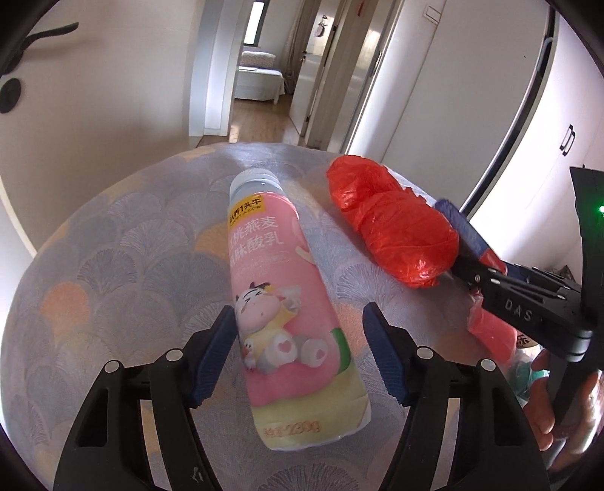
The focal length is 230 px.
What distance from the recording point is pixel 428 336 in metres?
0.163

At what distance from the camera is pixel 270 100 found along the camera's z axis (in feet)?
10.311

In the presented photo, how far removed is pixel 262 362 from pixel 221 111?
2.325 meters

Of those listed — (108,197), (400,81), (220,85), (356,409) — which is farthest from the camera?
(220,85)

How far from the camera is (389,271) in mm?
181

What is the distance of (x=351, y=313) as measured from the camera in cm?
16.4

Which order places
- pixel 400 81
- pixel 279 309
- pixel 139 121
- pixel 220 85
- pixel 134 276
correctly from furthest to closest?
pixel 220 85 → pixel 400 81 → pixel 139 121 → pixel 134 276 → pixel 279 309

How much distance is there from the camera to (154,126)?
0.568 metres

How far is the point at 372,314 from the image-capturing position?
97 mm

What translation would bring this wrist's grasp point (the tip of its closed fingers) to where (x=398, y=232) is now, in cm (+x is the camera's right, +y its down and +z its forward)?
(7.4, -4.8, 3.7)

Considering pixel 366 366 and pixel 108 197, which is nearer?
pixel 366 366

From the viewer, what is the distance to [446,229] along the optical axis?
15.9cm

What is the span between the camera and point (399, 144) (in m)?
0.917

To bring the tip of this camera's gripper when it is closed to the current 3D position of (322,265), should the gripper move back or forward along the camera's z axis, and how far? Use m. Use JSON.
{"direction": "forward", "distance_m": 0.058}

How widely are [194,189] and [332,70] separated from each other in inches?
79.61

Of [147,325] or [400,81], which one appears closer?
[147,325]

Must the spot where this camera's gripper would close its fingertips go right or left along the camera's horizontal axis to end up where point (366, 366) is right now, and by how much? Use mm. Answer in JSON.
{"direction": "right", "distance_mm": 43}

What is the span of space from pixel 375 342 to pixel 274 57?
4.773m

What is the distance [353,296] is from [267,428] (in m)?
0.122

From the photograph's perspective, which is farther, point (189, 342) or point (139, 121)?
point (139, 121)

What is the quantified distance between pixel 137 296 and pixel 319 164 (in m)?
0.261

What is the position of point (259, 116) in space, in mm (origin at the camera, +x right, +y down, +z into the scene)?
(-553, -1735, 2620)

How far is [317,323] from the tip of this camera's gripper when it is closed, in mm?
33

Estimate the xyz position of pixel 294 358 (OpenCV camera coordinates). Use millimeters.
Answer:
(-3, 43, 86)

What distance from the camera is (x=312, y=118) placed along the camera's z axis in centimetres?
206.1

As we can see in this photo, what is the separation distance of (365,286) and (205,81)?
221.7 centimetres

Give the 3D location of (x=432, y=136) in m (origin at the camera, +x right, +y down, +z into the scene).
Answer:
(0.497, -0.431, 0.707)
